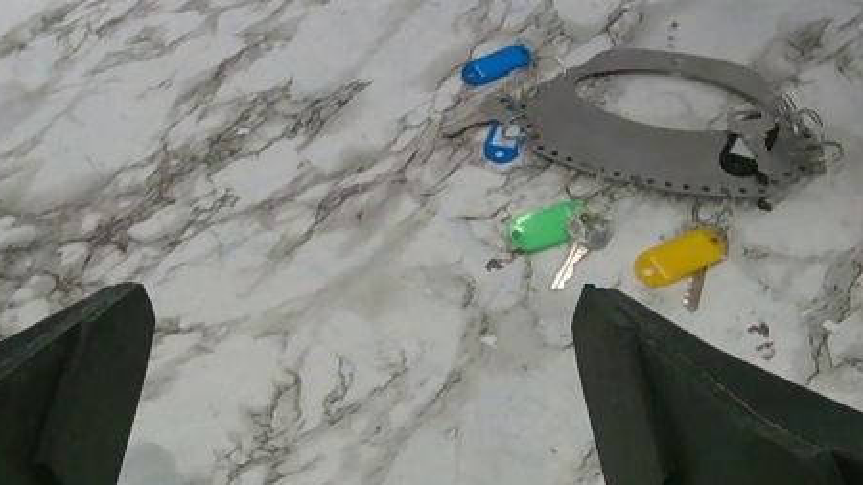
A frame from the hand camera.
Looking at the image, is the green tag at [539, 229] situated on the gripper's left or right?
Right.
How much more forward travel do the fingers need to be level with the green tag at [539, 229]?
176 millimetres.
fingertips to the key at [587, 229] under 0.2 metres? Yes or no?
No.
